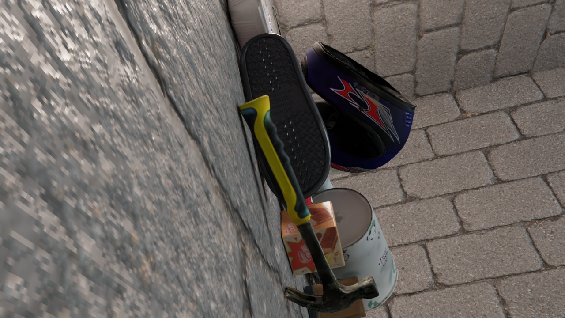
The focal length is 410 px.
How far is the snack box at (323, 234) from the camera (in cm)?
72.5
